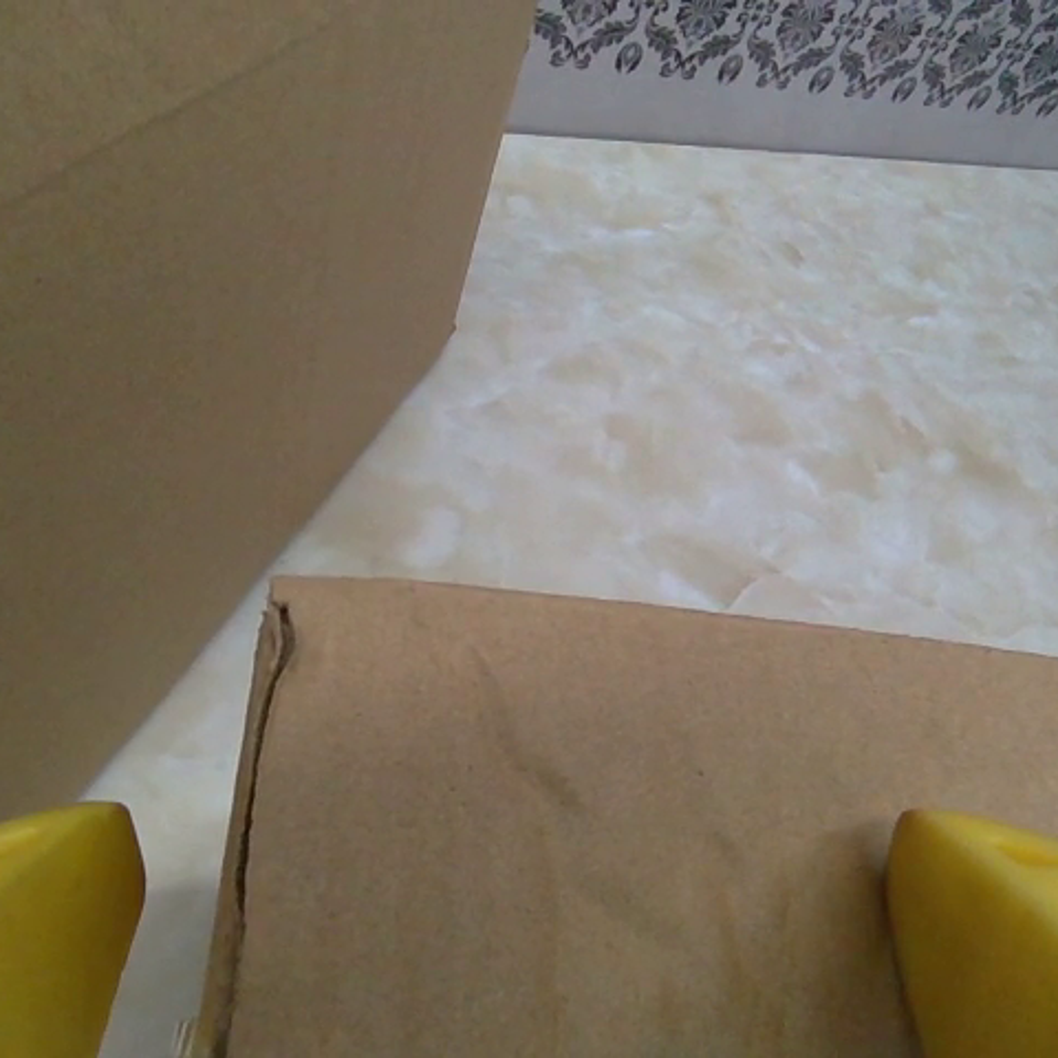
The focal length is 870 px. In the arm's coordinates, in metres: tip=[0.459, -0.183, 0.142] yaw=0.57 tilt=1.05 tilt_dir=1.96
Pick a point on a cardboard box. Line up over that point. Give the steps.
Cardboard box: at (541, 825)
Where the gripper would land: (510, 852)
Error right in the picture ~ 0.002 m
Error up in the picture ~ 0.002 m
Picture right, in the arm's axes = (cos(yaw), sin(yaw)) = (cos(0.57), sin(0.57)) = (0.842, 0.540)
Picture up, in the arm's axes = (-sin(yaw), cos(yaw)) = (-0.540, 0.842)
Move = error right * picture right + error up * picture up = 0.002 * (0.842, 0.540) + 0.002 * (-0.540, 0.842) = (0.001, 0.003) m
Goal = tip + move = (0.459, -0.183) + (0.001, 0.003) = (0.460, -0.180) m
Length of the move = sqrt(0.001**2 + 0.003**2) = 0.003 m
Already lined up (within 0.02 m)? 0.003 < 0.02, so yes
